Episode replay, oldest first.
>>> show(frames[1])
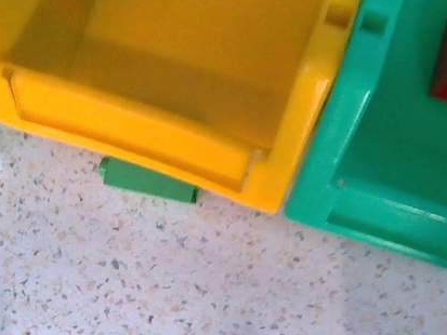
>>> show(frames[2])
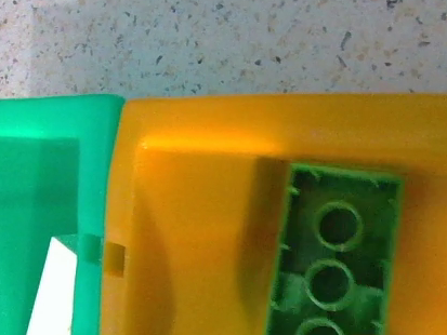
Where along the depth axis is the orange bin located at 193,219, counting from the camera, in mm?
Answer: 102
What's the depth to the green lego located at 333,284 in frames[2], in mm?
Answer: 112
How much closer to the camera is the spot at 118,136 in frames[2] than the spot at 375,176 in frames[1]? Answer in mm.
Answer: 91
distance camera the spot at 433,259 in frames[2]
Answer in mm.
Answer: 122
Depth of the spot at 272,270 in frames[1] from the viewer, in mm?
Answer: 187
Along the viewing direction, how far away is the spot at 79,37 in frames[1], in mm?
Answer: 194
